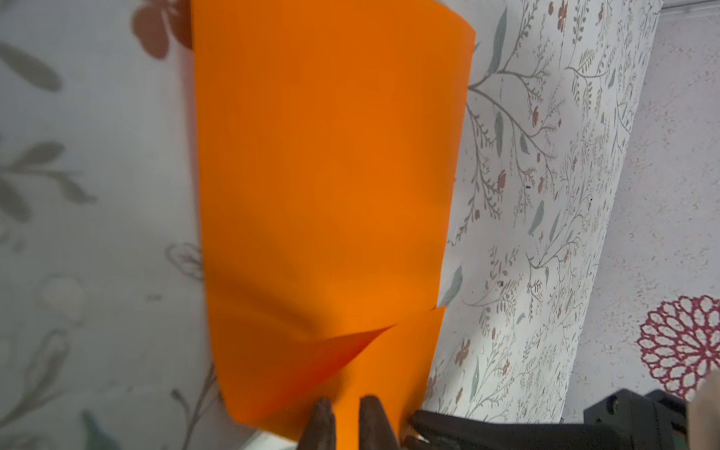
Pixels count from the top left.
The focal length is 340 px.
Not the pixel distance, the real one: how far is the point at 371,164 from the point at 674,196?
72.9 cm
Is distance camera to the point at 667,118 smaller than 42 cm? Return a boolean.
false
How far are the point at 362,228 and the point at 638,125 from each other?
73.9 cm
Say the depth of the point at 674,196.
59.2 cm
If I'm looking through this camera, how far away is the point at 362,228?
10.5 cm
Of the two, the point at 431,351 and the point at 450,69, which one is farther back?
the point at 431,351
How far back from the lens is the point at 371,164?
10.2 cm
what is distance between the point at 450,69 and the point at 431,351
11.6 cm
